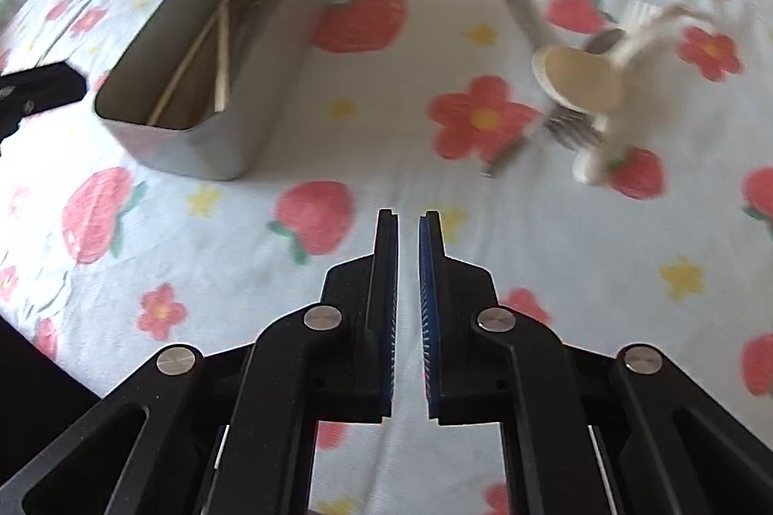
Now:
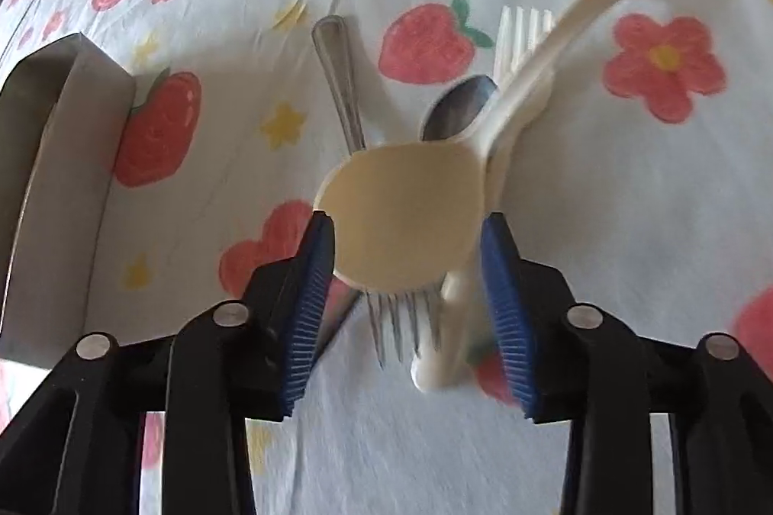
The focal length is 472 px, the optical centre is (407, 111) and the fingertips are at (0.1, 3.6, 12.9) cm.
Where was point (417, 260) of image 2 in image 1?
[590, 101]
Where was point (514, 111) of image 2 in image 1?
[635, 51]
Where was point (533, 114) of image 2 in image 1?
[642, 57]
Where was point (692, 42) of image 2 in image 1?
[726, 47]
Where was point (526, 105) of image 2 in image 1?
[641, 51]
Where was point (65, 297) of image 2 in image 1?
[259, 116]
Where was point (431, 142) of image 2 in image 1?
[588, 53]
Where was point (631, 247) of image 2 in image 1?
[691, 132]
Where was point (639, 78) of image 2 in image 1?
[696, 56]
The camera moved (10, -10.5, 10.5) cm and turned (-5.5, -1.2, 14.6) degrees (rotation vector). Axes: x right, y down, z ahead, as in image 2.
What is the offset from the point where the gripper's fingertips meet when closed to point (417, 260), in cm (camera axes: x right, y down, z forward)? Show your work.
Match in image 1: (590, 101)
Lens distortion: small
Corrected for the turn = (590, 101) rotated by (5.5, 1.2, -14.6) degrees = (589, 7)
Parallax in y = 7 - 260 = -253 px
Pixels from centre = 7 - 111 = -104 px
Depth = (focal length * move down - pixels from centre * move ahead) / parallax = (472 * (-10.5) - (-104) * 10.5) / (-253) = (-4956 - (-1092)) / (-253) = -3864 / (-253) = 15.3 cm
Right of the camera ≈ 0.3 cm
Down from the camera ≈ 5.0 cm
From the fingertips = (right, down, depth) - fingertips = (0.3, 5.0, 15.3) - (0.1, 3.6, 12.9) = (0.2, 1.4, 2.4) cm
Would closing now pinch that exact spot? no
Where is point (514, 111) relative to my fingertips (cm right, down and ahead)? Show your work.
Match in image 1: (635, 51)
Lens distortion: too large to triangulate
Estimated depth ≈ 16.7 cm
Right of the camera = (x - centre x) * depth / focal length = (514 - 407) * 16.7 / 472 = 3.8 cm
Down from the camera = (y - centre y) * depth / focal length = (111 - 111) * 16.7 / 472 = 0.0 cm
From the fingertips = (right, down, depth) - fingertips = (3.8, 0.0, 16.7) - (0.1, 3.6, 12.9) = (3.7, -3.6, 3.8) cm
Would closing now pinch that exact spot? no
